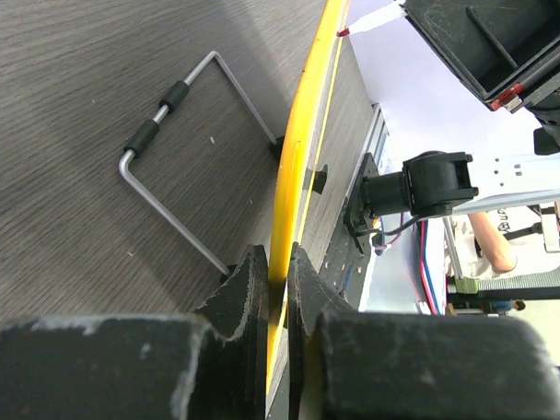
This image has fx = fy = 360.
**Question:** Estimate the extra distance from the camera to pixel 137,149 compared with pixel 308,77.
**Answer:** approximately 4.5 inches

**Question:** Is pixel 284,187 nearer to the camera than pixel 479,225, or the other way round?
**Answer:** pixel 284,187

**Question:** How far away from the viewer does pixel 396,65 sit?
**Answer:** approximately 28.2 inches

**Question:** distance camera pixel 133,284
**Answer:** approximately 7.8 inches

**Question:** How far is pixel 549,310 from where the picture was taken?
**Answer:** approximately 180.1 inches

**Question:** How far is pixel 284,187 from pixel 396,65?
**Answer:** approximately 28.4 inches

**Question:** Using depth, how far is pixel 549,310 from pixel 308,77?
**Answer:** approximately 229.1 inches

